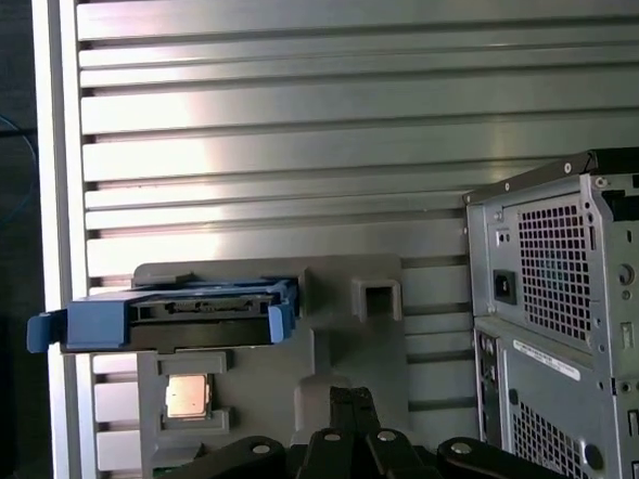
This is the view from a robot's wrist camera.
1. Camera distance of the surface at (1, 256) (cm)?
115.1 centimetres
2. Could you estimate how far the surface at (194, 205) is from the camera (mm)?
355 millimetres
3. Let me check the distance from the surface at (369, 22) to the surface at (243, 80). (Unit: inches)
4.6 inches
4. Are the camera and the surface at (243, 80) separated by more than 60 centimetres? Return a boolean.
false
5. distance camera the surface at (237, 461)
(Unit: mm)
101 millimetres
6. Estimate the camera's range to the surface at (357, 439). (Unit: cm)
12.1 centimetres
